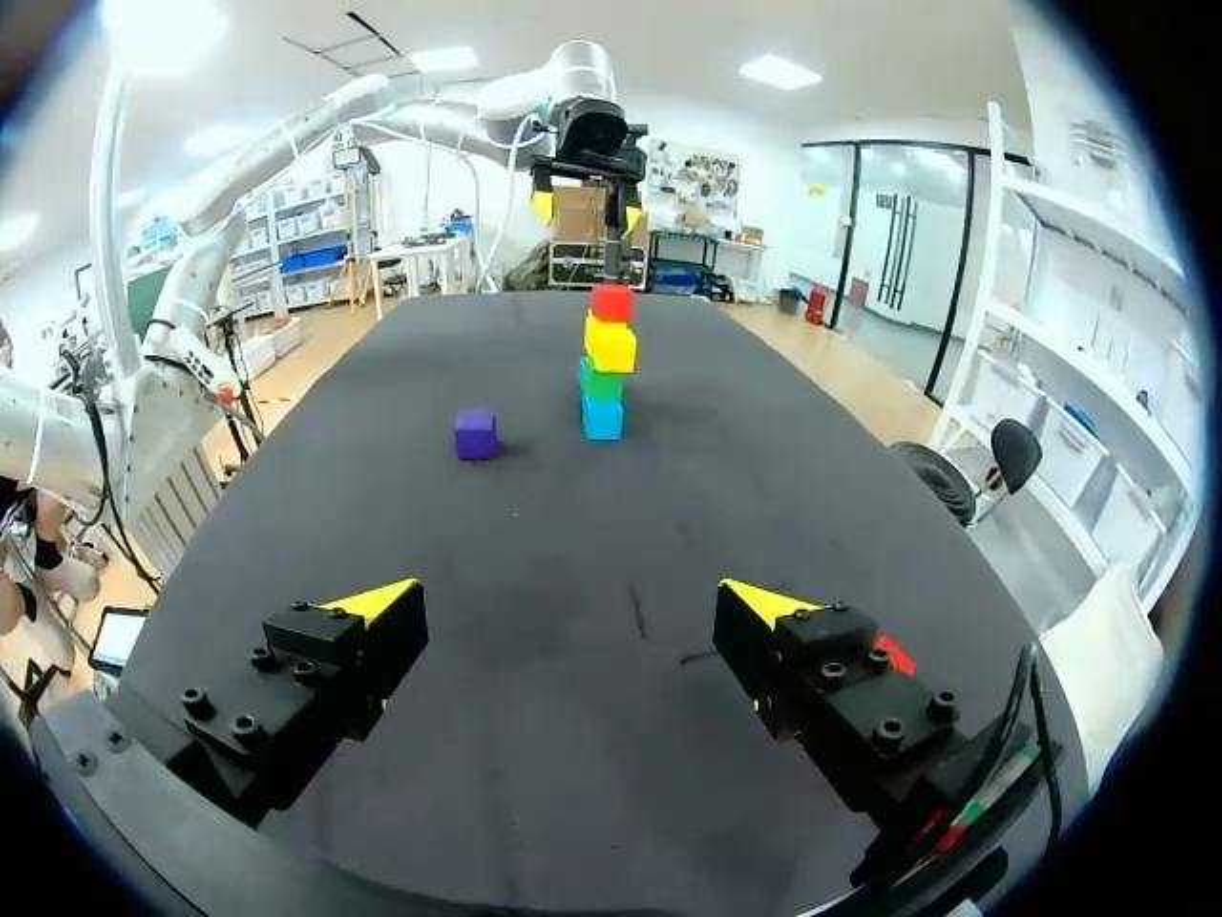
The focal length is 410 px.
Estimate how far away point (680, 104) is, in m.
3.273
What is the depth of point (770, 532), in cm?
26.2
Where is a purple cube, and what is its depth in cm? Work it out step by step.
Pixel: (478, 444)
Edge pixels: (476, 407), (476, 459)
Size in pixels = 459 - 407 = 52 px
Real size: about 4.2 cm
Distance from the camera = focal length * real size / size in pixels = 410 * 4.2 / 52 = 33.1 cm
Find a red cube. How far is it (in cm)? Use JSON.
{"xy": [613, 300], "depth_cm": 34.0}
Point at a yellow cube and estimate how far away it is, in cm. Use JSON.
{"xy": [608, 339], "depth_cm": 31.5}
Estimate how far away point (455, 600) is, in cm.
20.6
